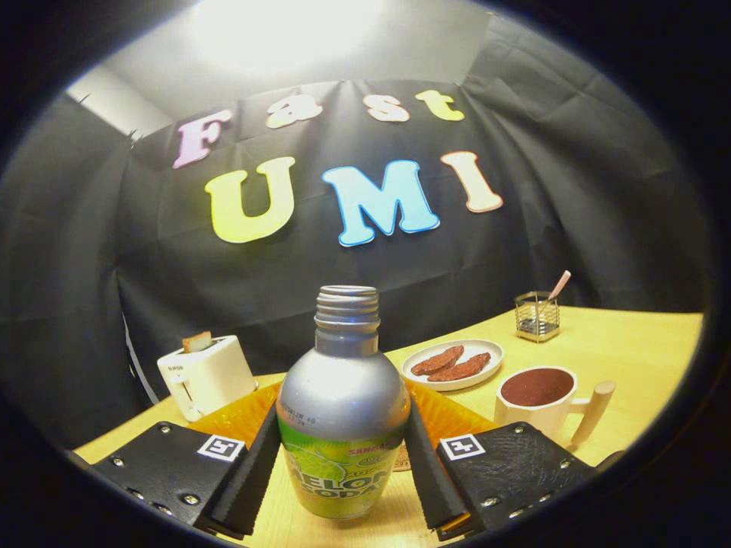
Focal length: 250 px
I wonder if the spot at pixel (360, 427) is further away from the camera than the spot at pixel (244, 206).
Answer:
No.
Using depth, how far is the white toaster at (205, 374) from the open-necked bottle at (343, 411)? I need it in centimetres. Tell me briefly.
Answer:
34.7 centimeters or so.
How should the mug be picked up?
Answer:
Grip it by its handle and keep it upright so nothing spills.
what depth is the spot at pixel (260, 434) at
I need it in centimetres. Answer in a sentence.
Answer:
The camera is 7.4 centimeters from the spot at pixel (260, 434).
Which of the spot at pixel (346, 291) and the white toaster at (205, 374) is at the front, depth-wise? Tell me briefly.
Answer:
The spot at pixel (346, 291), I think.
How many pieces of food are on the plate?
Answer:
There are two pieces of food on the plate.
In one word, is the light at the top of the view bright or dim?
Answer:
Bright
